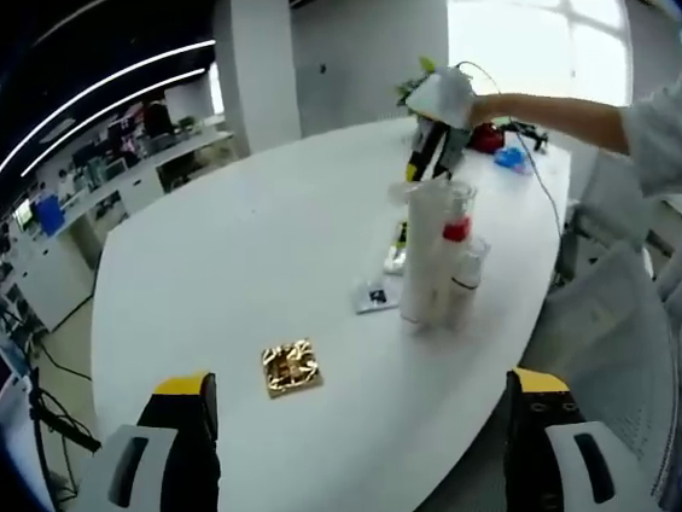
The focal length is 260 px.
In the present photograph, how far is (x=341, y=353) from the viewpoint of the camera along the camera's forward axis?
0.283 m

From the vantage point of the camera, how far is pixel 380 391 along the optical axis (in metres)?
0.238

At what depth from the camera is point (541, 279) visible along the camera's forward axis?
323mm

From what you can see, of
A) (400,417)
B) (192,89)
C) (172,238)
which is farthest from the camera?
(192,89)

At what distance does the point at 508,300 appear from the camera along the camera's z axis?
306 mm

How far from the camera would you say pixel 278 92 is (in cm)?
228.2

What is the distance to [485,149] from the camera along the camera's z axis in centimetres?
83.1

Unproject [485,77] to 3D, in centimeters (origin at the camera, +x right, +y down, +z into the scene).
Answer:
(117.7, -151.1, 149.4)

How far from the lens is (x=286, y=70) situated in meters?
2.176

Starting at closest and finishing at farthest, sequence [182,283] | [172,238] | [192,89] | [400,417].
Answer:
[400,417]
[182,283]
[172,238]
[192,89]

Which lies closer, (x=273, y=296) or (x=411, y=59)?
(x=273, y=296)

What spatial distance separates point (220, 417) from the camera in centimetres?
22.3

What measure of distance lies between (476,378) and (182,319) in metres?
0.417

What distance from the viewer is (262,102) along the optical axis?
2238 mm

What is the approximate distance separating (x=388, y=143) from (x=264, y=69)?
2027 mm

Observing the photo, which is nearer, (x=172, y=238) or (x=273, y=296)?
(x=273, y=296)

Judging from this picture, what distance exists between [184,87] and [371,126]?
4.643m

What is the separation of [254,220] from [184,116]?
16.827 feet

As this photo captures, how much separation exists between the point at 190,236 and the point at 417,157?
0.525 m

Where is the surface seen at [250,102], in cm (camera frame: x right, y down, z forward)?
(-93.6, -157.0, 215.2)

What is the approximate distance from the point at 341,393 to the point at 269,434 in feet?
0.295

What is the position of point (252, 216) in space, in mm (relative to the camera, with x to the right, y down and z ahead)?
(-206, -92, 569)

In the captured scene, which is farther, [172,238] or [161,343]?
[172,238]
